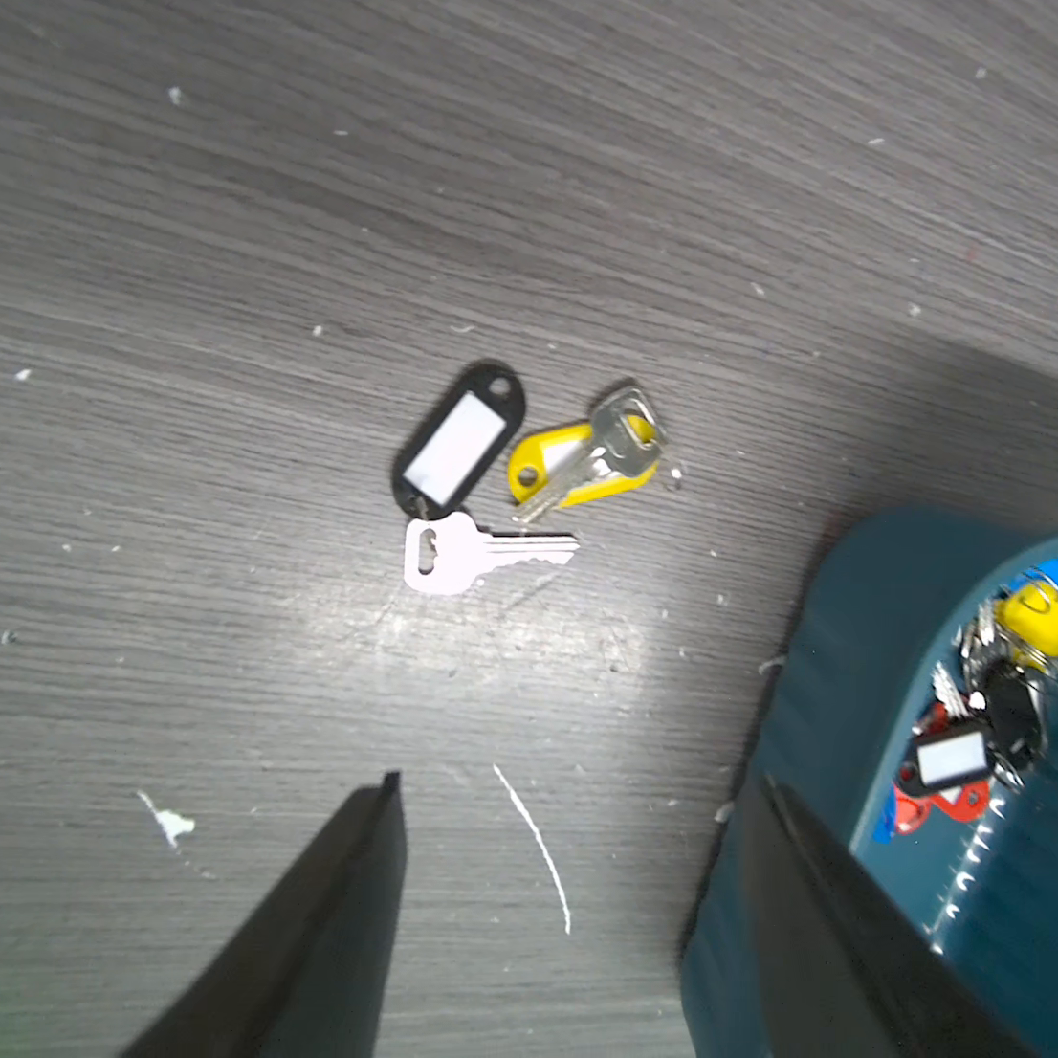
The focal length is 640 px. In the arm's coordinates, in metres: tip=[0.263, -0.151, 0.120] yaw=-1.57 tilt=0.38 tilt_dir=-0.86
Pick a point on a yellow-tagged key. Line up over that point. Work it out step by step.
Yellow-tagged key: at (547, 450)
Where the gripper would land: (454, 565)
Error right in the image: about 0.029 m
Error up in the image: about 0.032 m
Image right, in the arm's axes = (cos(yaw), sin(yaw)) = (cos(-1.57), sin(-1.57)) = (0.001, -1.000)
Image up, in the arm's axes = (-sin(yaw), cos(yaw)) = (1.000, 0.001)
Move = error right * image right + error up * image up = 0.029 * (0.001, -1.000) + 0.032 * (1.000, 0.001) = (0.032, -0.029) m
New position = tip + move = (0.263, -0.151) + (0.032, -0.029) = (0.295, -0.180) m
Distance to move = sqrt(0.032^2 + (-0.029)^2) = 0.043 m
Already lined up (within 0.02 m)? 0.043 >= 0.02, so no
